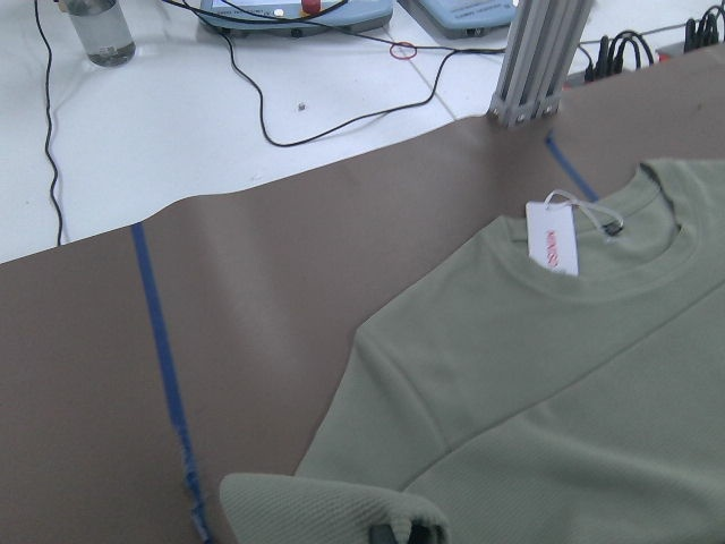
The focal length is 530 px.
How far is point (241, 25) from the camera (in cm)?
78.7
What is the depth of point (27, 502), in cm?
34.1
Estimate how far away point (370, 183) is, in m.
0.501
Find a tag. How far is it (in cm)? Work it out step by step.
Location: (549, 221)
Edges: (527, 240), (576, 237)
Size in pixels = √((576 − 527)² + (240 − 237)²) = 49 px
Real size ≈ 4.3 cm
Distance from the camera = focal length × real size ÷ size in pixels = 530 × 4.3 ÷ 49 = 46.5 cm
